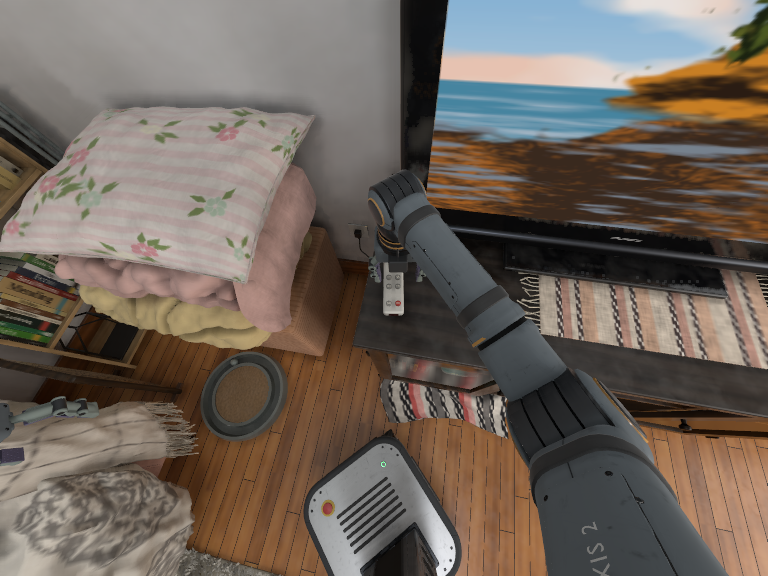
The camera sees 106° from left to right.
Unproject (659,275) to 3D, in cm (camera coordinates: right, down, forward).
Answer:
(65.8, -3.0, 68.8)

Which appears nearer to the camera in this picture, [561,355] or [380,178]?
[561,355]

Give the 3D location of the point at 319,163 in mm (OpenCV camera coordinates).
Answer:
(-212, -409, 946)

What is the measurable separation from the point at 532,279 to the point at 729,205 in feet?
1.154

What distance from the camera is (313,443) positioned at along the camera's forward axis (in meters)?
1.297

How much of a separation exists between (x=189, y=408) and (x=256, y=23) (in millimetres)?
1532

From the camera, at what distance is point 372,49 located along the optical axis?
0.620 meters

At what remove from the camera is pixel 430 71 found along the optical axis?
0.420m

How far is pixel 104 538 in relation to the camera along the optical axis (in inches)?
29.69

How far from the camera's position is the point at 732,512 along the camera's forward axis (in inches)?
44.04

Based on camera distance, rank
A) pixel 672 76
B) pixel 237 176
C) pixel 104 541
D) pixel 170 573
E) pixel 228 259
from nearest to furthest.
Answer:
pixel 672 76
pixel 228 259
pixel 237 176
pixel 104 541
pixel 170 573

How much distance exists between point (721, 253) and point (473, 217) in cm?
55.2

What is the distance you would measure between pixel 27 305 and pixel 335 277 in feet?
3.729

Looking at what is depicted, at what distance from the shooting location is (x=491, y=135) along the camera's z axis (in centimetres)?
49.2

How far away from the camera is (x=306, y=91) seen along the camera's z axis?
28.83 inches

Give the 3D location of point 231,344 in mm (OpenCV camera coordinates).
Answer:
(-478, 177, 903)

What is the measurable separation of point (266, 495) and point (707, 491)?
179.3cm

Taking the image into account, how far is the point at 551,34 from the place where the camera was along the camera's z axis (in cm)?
35.8

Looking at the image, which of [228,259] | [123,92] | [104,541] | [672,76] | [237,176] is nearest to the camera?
[672,76]

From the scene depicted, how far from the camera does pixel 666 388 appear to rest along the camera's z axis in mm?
606

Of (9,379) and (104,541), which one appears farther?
(9,379)

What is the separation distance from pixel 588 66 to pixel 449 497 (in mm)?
1409

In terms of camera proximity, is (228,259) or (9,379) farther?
(9,379)
